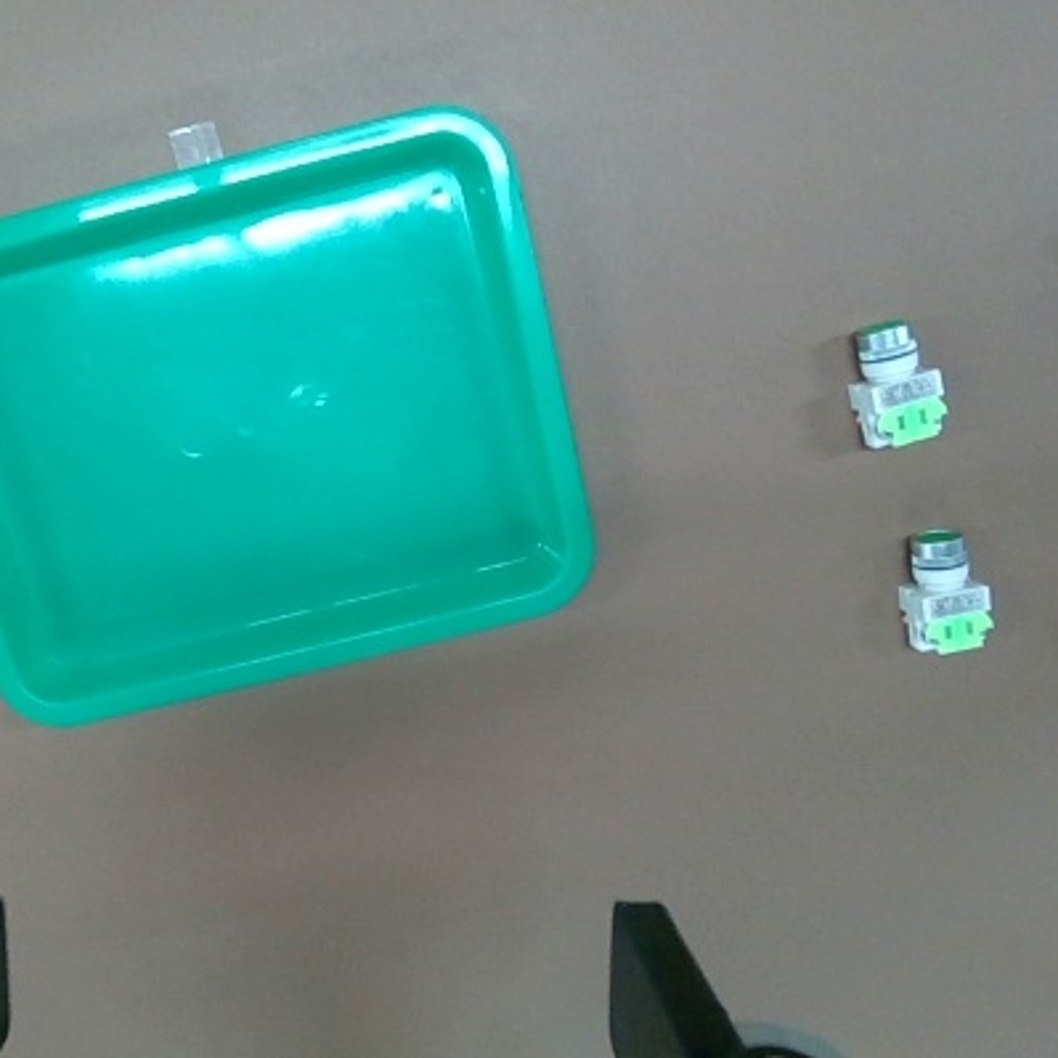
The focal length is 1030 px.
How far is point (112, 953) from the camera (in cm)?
62.1
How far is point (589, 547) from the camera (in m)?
0.546
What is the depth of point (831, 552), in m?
0.574
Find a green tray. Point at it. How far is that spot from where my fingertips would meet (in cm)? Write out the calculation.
Where the fingertips would meet: pixel (312, 925), depth ≈ 16.4 cm
Green tray: pixel (229, 414), depth ≈ 55.4 cm
Forward = object depth - fingertip depth = 55.4 - 16.4 = 39.0 cm
Right of the fingertips ≈ -6.9 cm
Down from the fingertips ≈ -12.8 cm
Total distance = sqrt(forward^2 + right^2 + down^2) = sqrt(39.0^2 + (-6.9)^2 + (-12.8)^2) = 41.6 cm
